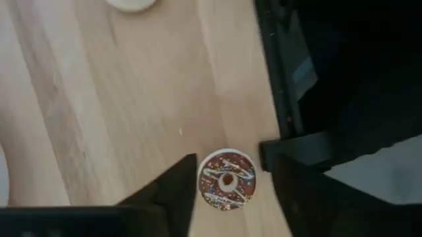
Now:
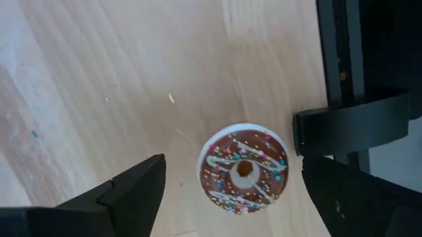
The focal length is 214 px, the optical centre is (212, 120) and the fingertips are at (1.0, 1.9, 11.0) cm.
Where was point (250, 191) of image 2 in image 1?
[232, 193]
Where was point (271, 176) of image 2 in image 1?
[244, 182]
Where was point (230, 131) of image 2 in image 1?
[218, 153]
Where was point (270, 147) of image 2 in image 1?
[244, 163]
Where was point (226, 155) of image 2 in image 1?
[216, 167]
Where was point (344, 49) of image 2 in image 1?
[288, 103]
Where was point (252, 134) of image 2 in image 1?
[232, 155]
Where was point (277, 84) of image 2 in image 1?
[248, 124]
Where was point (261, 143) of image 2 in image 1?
[238, 160]
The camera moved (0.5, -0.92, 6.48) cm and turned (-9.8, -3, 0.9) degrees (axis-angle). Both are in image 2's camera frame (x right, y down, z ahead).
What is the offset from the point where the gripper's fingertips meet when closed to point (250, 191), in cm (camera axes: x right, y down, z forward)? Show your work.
Same point in image 1: (232, 193)
Lens distortion: small
Without the rotation = (232, 193) rotated by (9.8, 3, -0.9) degrees = (243, 154)
Disparity in y = 154 - 191 = -37 px
Pixels from centre = 154 - 120 = 34 px
Depth = (focal length * move down - pixels from centre * move ahead) / disparity = (214 * (-0.92) - 34 * 6.48) / (-37) = (-196.88 - 220.32) / (-37) = -417.2 / (-37) = 11.3 cm
Right of the camera = (x - centre x) * depth / focal length = (250 - 212) * 11.3 / 214 = 2.0 cm
Down from the camera = (y - centre y) * depth / focal length = (191 - 120) * 11.3 / 214 = 3.7 cm
Offset = (right, down, depth) - fingertips = (2.0, 3.7, 11.3) - (1.0, 1.9, 11.0) = (1.0, 1.8, 0.3) cm
Would closing now pinch that exact spot? no
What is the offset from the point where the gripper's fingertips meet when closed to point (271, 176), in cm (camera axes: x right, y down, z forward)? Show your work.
Same point in image 1: (244, 182)
Lens distortion: small
Without the rotation = (244, 182) rotated by (9.8, 3, -0.9) degrees = (255, 144)
Disparity in y = 144 - 176 = -32 px
Pixels from centre = 144 - 120 = 24 px
Depth = (focal length * move down - pixels from centre * move ahead) / disparity = (214 * (-0.92) - 24 * 6.48) / (-32) = (-196.88 - 155.52) / (-32) = -352.4 / (-32) = 11.0 cm
Right of the camera = (x - centre x) * depth / focal length = (271 - 212) * 11.0 / 214 = 3.0 cm
Down from the camera = (y - centre y) * depth / focal length = (176 - 120) * 11.0 / 214 = 2.9 cm
Offset = (right, down, depth) - fingertips = (3.0, 2.9, 11.0) - (1.0, 1.9, 11.0) = (2.0, 1.0, 0.0) cm
Would closing now pinch that exact spot? maybe
